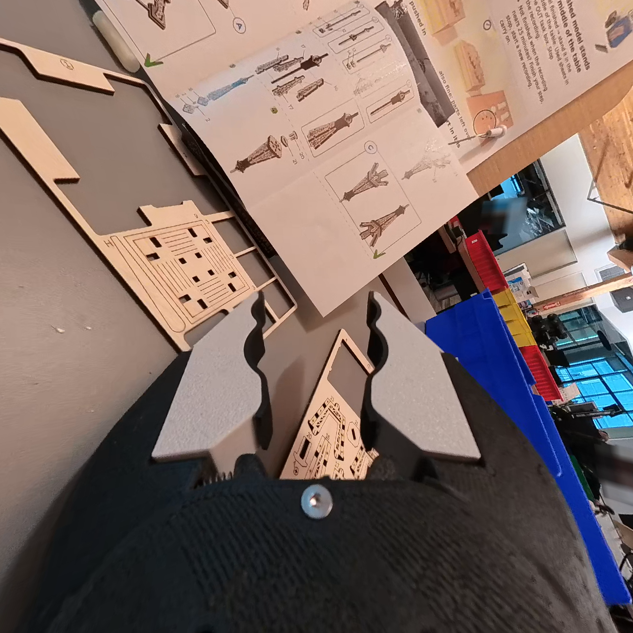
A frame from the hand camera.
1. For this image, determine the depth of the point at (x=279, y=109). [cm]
16.8 centimetres
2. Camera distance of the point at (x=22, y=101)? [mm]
108 millimetres
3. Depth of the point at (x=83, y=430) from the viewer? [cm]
8.6 centimetres
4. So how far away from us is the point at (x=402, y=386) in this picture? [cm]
7.8 centimetres
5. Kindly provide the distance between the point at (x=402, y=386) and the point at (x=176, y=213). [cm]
14.1 centimetres
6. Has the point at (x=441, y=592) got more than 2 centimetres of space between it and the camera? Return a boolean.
true
